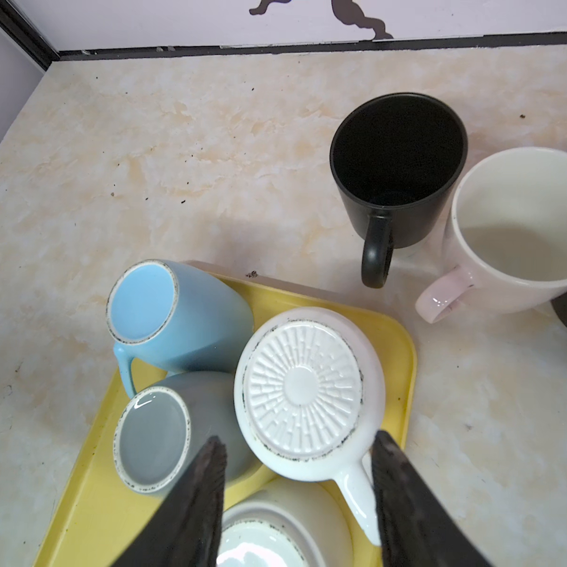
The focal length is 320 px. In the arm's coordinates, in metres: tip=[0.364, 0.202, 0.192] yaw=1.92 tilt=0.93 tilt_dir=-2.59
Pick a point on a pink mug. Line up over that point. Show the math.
Pink mug: at (537, 216)
Going straight down, the gripper lands at: (336, 440)
Gap right in the image ≈ 0.143 m
Gap up in the image ≈ 0.128 m
Image right, in the arm's axes = (cos(yaw), sin(yaw)) = (cos(1.92), sin(1.92)) = (-0.342, 0.940)
Image up, in the arm's axes = (-sin(yaw), cos(yaw)) = (-0.940, -0.342)
Move = gap right · image right + gap up · image up = 0.143 · (-0.342, 0.940) + 0.128 · (-0.940, -0.342) = (-0.169, 0.091) m
New position = tip + move = (0.364, 0.202) + (-0.169, 0.091) = (0.195, 0.293) m
Distance to move = √((-0.169)² + 0.091²) = 0.192 m
Lined up already (within 0.02 m)? 0.192 ≥ 0.02, so no
